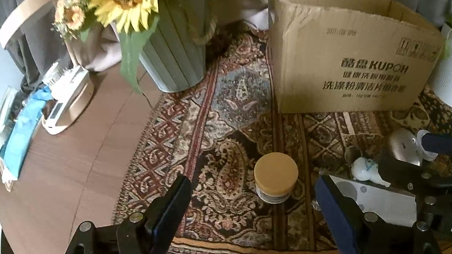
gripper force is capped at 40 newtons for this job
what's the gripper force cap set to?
40 newtons
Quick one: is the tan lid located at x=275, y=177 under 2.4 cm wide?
No.
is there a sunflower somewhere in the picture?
yes, near the top left
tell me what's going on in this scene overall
a patterned rug lies on a brownish floor, with a small round jar with a tan top sitting on it between dark gripper fingers. a cardboard box with printed writing stands behind it, and a ribbed container with flowers is at the upper left. a few other items are scattered around the edges.
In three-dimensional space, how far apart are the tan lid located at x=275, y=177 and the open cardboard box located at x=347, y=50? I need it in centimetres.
14.8
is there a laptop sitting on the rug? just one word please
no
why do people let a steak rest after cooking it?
resting helps the meat hold onto its juices so less runs out when you slice it.
